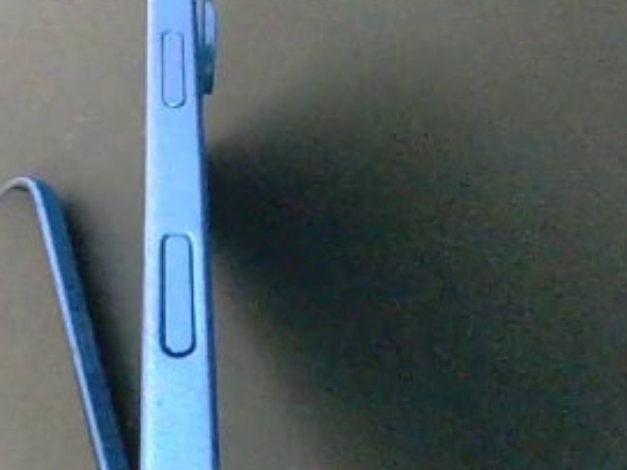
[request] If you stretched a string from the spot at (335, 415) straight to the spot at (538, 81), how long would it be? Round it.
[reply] 3 inches.
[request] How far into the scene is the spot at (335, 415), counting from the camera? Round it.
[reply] 7 inches.
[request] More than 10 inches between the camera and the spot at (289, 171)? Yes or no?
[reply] No.
